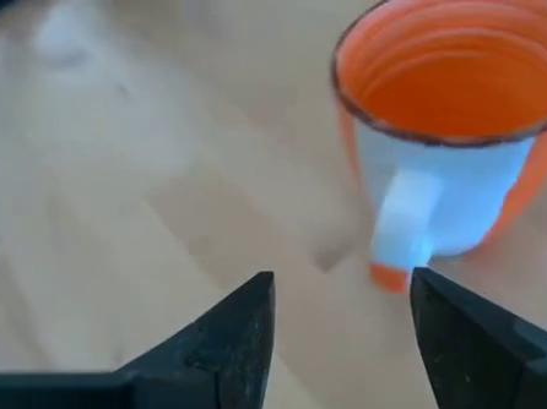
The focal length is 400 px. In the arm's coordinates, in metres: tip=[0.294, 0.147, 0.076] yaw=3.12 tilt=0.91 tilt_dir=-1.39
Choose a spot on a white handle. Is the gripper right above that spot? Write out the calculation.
White handle: pixel (400, 246)
Spot straight below the gripper: (379, 356)
Gap right in the image ~ 0.016 m
Gap up in the image ~ 0.021 m
Image right, in the arm's axes = (cos(yaw), sin(yaw)) = (cos(3.12), sin(3.12)) = (-1.000, 0.022)
Image up, in the arm's axes = (-sin(yaw), cos(yaw)) = (-0.022, -1.000)
Move = gap right * image right + gap up * image up = 0.016 * (-1.000, 0.022) + 0.021 * (-0.022, -1.000) = (-0.016, -0.021) m
Goal = tip + move = (0.294, 0.147) + (-0.016, -0.021) = (0.278, 0.126) m
Length of the move = sqrt((-0.016)**2 + (-0.021)**2) = 0.026 m
Lined up (within 0.02 m)? 0.026 >= 0.02, so no
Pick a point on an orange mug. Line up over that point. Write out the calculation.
Orange mug: pixel (469, 75)
Spot straight below the gripper: (379, 356)
Gap right in the image ~ 0.054 m
Gap up in the image ~ 0.101 m
Image right, in the arm's axes = (cos(yaw), sin(yaw)) = (cos(3.12), sin(3.12)) = (-1.000, 0.022)
Image up, in the arm's axes = (-sin(yaw), cos(yaw)) = (-0.022, -1.000)
Move = gap right * image right + gap up * image up = 0.054 * (-1.000, 0.022) + 0.101 * (-0.022, -1.000) = (-0.056, -0.100) m
Goal = tip + move = (0.294, 0.147) + (-0.056, -0.100) = (0.238, 0.047) m
Length of the move = sqrt((-0.056)**2 + (-0.100)**2) = 0.115 m
Lined up before moving (within 0.02 m)? 0.115 >= 0.02, so no
